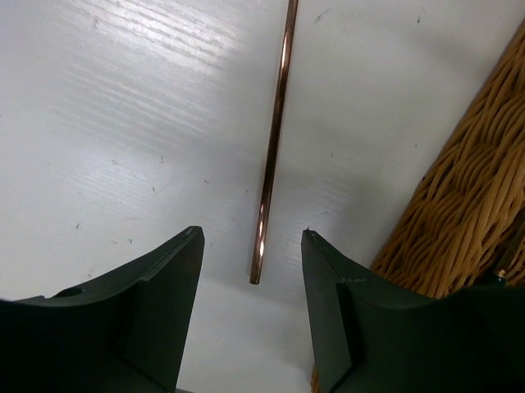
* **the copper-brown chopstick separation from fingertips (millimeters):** 54
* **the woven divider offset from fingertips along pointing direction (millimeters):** 6
